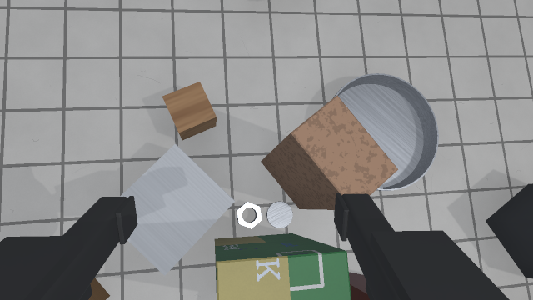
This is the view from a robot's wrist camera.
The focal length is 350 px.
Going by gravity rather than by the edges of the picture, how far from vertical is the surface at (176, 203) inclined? 90 degrees.
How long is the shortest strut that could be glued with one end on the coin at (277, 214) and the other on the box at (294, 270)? 5 mm.
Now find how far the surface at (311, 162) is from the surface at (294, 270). 58 mm.
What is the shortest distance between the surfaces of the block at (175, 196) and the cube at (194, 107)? 10 mm.
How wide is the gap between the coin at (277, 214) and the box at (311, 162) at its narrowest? 5 mm.
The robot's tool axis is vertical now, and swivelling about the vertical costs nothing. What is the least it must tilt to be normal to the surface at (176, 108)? 0 degrees.
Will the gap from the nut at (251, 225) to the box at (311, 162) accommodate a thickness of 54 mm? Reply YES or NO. NO.
